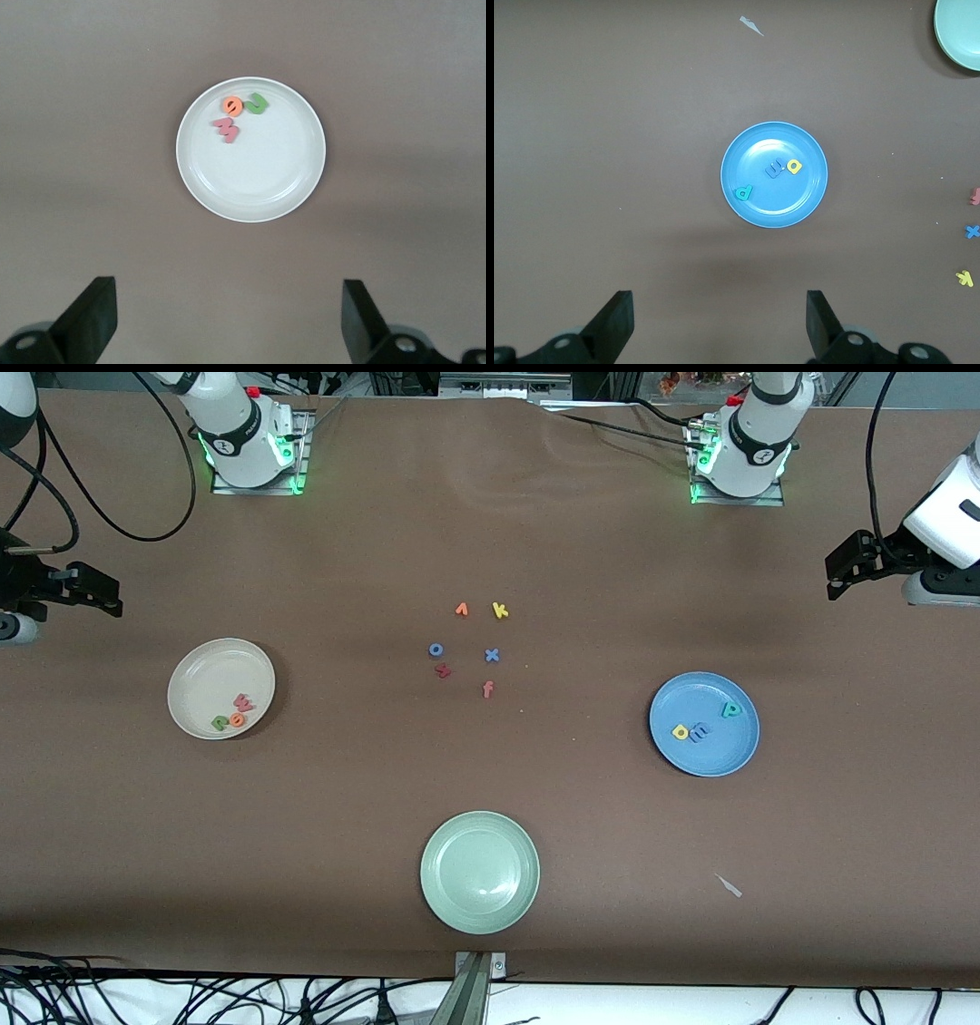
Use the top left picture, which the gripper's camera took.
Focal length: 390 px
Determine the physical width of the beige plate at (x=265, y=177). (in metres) 0.20 m.
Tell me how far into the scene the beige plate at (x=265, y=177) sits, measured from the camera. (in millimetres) 541 mm.
